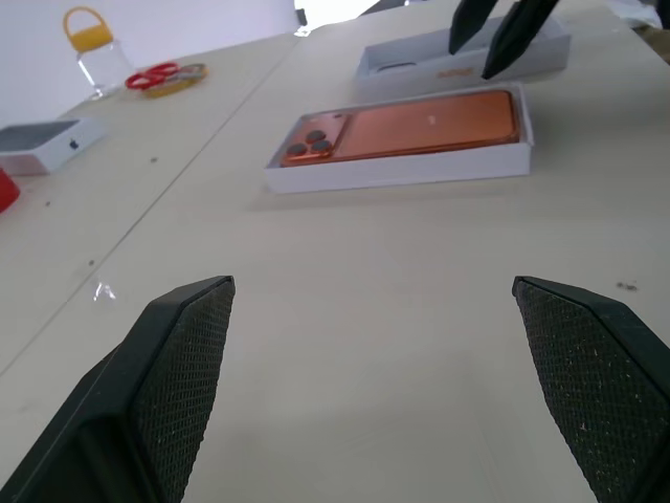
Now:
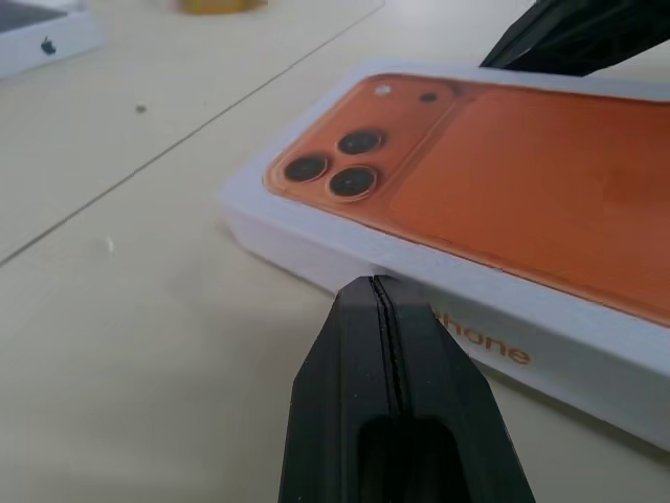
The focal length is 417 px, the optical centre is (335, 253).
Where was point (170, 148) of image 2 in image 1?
[183, 171]
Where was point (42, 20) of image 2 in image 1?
[65, 128]
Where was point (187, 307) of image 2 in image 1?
[224, 221]
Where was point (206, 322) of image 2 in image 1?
[235, 222]
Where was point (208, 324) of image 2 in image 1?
[236, 222]
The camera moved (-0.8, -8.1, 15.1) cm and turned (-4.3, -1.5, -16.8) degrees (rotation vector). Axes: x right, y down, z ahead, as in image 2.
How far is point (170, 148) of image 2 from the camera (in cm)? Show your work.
In image 1: (183, 171)
Lens distortion: small
With the camera's turn undone = (183, 171) rotated by (4.3, 1.5, 16.8) degrees = (227, 99)
Parallax in x = 227 - 170 = 57 px
Pixels from centre = 227 - 335 = -108 px
Depth = (focal length * move right - pixels from centre * move ahead) / parallax = (417 * (-0.8) - (-108) * 15.1) / 57 = (-333.6 - (-1630.8)) / 57 = 1297.2 / 57 = 22.8 cm
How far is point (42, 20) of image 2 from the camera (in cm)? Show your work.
In image 1: (65, 128)
Lens distortion: small
With the camera's turn undone = (65, 128) rotated by (4.3, 1.5, 16.8) degrees = (124, 22)
Parallax in x = 124 - 42 = 82 px
Pixels from centre = 124 - 335 = -211 px
Depth = (focal length * move right - pixels from centre * move ahead) / parallax = (417 * (-0.8) - (-211) * 15.1) / 82 = (-333.6 - (-3186.1)) / 82 = 2852.5 / 82 = 34.8 cm
